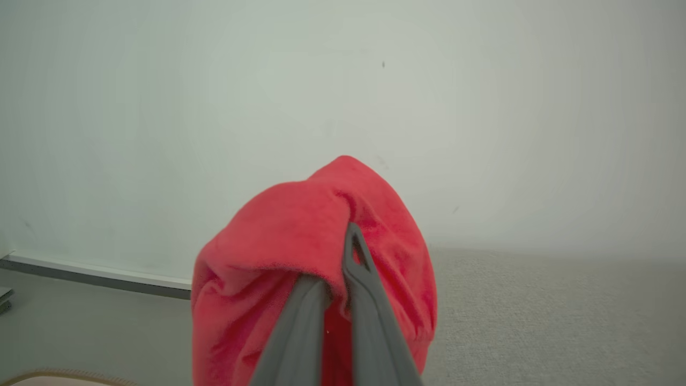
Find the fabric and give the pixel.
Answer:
[289, 240]

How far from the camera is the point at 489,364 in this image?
0.232m

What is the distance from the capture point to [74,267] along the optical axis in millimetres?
672

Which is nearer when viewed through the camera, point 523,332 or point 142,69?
point 523,332

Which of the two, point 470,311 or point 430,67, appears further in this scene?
point 430,67

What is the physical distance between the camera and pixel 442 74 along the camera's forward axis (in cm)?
41.2

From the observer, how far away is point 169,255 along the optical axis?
63.6 centimetres

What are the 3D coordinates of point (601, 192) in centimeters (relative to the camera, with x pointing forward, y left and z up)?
(47.0, -49.0, 3.8)

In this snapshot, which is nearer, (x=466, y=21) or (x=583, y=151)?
(x=466, y=21)

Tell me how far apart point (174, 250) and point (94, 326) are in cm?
26.4

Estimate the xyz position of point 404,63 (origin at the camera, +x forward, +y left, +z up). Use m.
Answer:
(0.410, -0.100, 0.238)

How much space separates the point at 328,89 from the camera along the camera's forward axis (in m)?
0.437

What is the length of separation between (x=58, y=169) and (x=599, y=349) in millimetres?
965

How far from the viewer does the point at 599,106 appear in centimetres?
40.6

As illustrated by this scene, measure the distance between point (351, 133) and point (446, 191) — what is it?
0.698 feet

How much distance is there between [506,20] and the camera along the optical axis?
37.1 centimetres

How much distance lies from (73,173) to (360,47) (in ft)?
2.188

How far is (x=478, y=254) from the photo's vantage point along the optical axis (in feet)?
1.303
